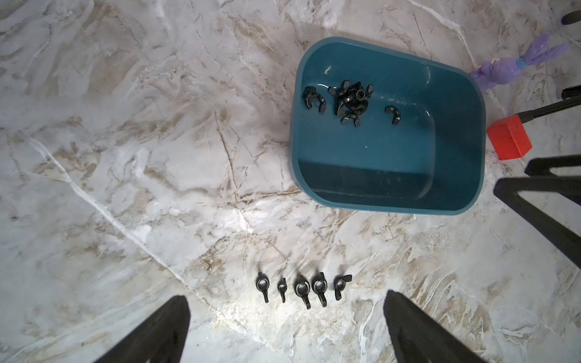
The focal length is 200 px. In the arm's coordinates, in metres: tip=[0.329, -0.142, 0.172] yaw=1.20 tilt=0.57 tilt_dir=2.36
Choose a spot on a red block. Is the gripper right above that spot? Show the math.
Red block: at (507, 134)
Where the gripper would land: (254, 239)
Error right in the picture ≈ 0.380 m
Error up in the picture ≈ 0.138 m
Picture right, in the arm's axes = (cos(yaw), sin(yaw)) = (cos(1.20), sin(1.20)) = (0.362, 0.932)
Picture up, in the arm's axes = (-sin(yaw), cos(yaw)) = (-0.932, 0.362)
Move = error right × picture right + error up × picture up = 0.380 × (0.362, 0.932) + 0.138 × (-0.932, 0.362) = (0.009, 0.404) m
New position = tip + move = (0.329, -0.142) + (0.009, 0.404) = (0.338, 0.262) m
Length of the move = √(0.009² + 0.404²) = 0.404 m
Lined up (within 0.02 m)? 0.404 ≥ 0.02, so no
